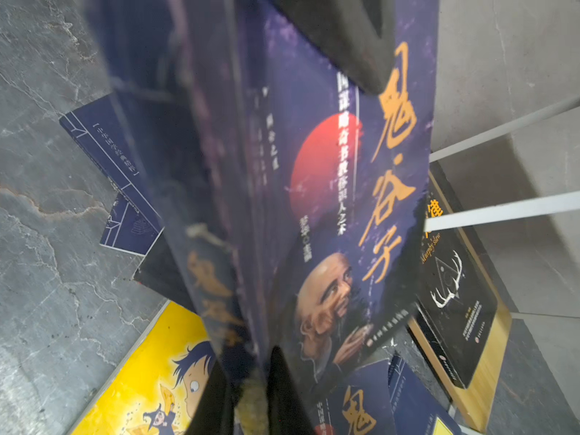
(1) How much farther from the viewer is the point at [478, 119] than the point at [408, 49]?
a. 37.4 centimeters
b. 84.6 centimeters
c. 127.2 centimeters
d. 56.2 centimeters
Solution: a
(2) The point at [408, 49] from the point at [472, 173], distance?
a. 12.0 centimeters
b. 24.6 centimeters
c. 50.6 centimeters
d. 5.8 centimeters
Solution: c
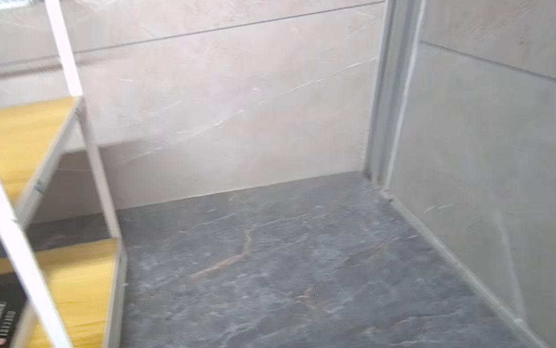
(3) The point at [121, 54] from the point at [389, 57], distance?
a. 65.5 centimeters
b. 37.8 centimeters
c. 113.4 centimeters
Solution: b
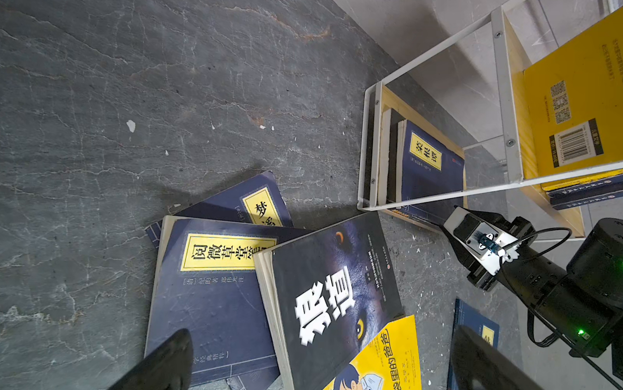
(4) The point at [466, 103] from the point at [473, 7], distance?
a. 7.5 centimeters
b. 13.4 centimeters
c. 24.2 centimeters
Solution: c
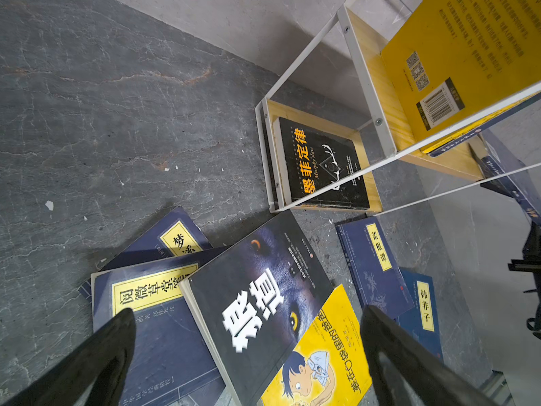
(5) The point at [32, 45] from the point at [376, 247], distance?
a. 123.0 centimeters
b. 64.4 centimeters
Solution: b
